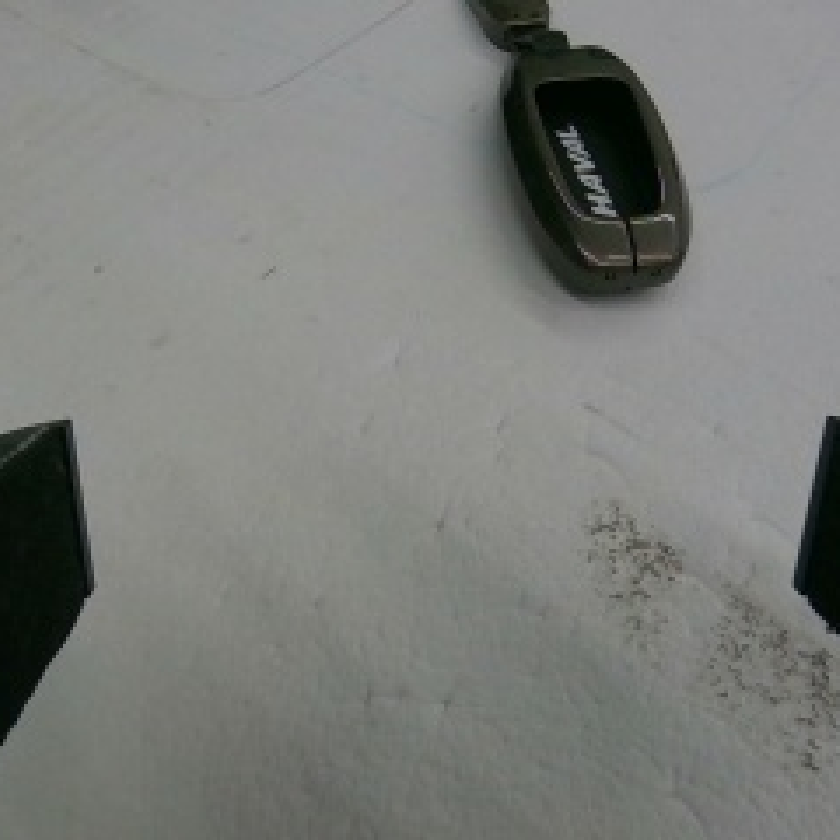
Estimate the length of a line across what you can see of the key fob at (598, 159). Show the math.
Real size ~ 3.6 cm
Endpoints: (524, 182), (667, 138)
Size in pixels = sqrt((667 - 524)**2 + (182 - 138)**2) = 150 px
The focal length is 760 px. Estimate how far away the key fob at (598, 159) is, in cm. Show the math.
Depth = focal length * real size / size in pixels = 760 * 3.6 / 150 = 18.2 cm
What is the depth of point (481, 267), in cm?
18.7
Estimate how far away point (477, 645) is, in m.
0.134
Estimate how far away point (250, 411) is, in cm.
16.5
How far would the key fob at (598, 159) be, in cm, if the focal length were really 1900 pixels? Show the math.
Depth = focal length * real size / size in pixels = 1900 * 3.6 / 150 = 45.6 cm
